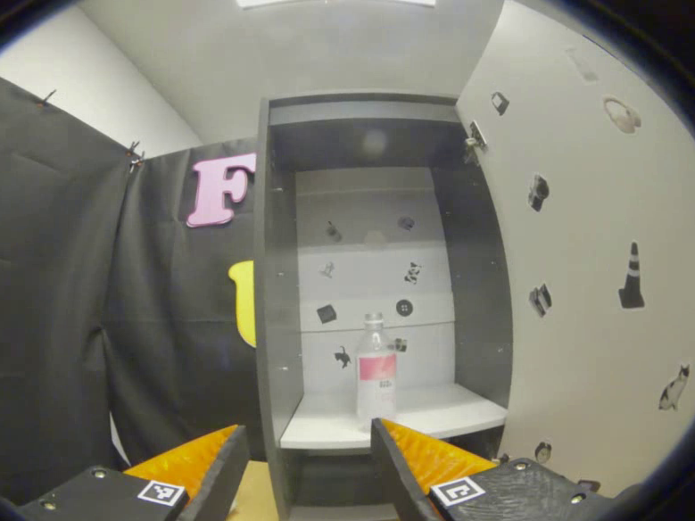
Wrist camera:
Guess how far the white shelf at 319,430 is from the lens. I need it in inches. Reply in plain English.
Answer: From the viewpoint of this photo, the white shelf at 319,430 is 14.7 inches away.
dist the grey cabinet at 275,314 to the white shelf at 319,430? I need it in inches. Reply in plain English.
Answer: Measured point to point, the grey cabinet at 275,314 and the white shelf at 319,430 are 8.9 inches apart.
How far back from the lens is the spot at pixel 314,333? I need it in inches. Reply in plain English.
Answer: The photo places the spot at pixel 314,333 at a depth of 24.3 inches.
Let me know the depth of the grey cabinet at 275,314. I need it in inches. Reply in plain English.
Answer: In camera coordinates, the grey cabinet at 275,314 has a depth of 15.9 inches.
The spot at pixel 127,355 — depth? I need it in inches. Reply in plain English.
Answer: The spot at pixel 127,355 sits 29.5 inches from the camera.
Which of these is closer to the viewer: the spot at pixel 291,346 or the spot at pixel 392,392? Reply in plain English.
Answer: Looking at the spot at pixel 291,346 and the spot at pixel 392,392, what sits nearer the lens is the spot at pixel 392,392.
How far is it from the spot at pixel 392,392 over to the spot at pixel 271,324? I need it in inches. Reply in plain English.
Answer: The straight-line distance between the spot at pixel 392,392 and the spot at pixel 271,324 is 8.3 inches.
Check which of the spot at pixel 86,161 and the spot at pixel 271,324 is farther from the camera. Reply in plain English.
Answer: As for the spot at pixel 86,161 and the spot at pixel 271,324, the farther away is the spot at pixel 86,161.
